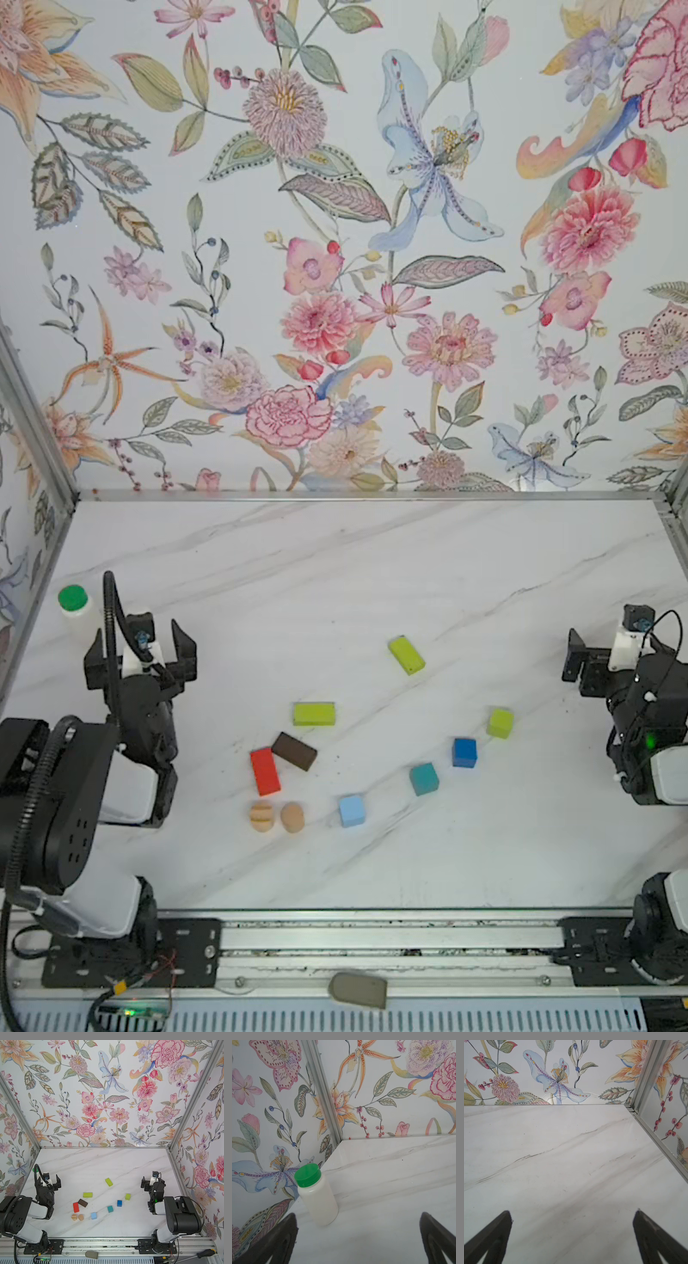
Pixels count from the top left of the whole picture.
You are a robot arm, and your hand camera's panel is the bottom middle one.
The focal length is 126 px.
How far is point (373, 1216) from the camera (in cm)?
23.2
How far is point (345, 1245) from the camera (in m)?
0.201
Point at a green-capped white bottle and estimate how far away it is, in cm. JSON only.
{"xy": [317, 1197], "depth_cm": 20.3}
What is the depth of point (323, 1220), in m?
0.226
